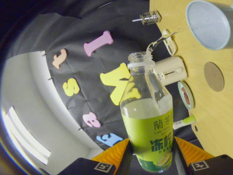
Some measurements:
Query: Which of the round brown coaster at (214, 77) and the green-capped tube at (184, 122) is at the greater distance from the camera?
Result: The green-capped tube sits farther back.
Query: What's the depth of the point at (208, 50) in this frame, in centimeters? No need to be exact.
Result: It's about 20cm away.
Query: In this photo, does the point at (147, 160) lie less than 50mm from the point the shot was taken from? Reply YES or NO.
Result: NO.
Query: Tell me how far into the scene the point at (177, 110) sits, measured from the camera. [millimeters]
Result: Roughly 763mm from the viewpoint.
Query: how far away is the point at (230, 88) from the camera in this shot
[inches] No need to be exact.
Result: Roughly 5in from the viewpoint.
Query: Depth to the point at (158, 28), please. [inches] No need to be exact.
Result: Roughly 24in.
